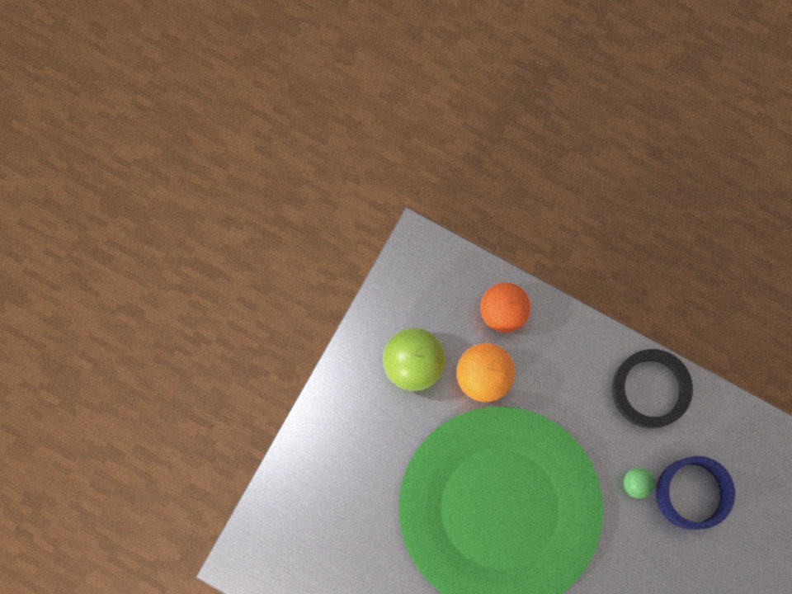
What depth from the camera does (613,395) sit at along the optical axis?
1.881 metres

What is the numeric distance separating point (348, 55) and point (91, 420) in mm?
845

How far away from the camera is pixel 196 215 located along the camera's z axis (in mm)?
2687

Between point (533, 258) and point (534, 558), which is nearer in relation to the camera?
point (534, 558)

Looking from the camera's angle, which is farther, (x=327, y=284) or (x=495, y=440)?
(x=327, y=284)

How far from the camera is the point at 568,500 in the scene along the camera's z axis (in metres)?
1.856

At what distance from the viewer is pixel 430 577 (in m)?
1.830

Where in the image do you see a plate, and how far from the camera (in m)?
(500, 505), 1.858 m

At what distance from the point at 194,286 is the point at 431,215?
464 millimetres

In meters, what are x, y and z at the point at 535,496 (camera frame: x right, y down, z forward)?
(0.182, 0.260, 1.860)

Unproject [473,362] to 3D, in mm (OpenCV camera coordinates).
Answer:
(100, 84, 1827)

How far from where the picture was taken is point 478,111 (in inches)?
107.33

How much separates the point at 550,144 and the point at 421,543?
3.603 ft

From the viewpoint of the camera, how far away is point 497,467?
1.866 metres

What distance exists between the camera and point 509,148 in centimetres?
271.4

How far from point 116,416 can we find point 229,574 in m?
0.844

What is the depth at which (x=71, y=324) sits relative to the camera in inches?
104.33
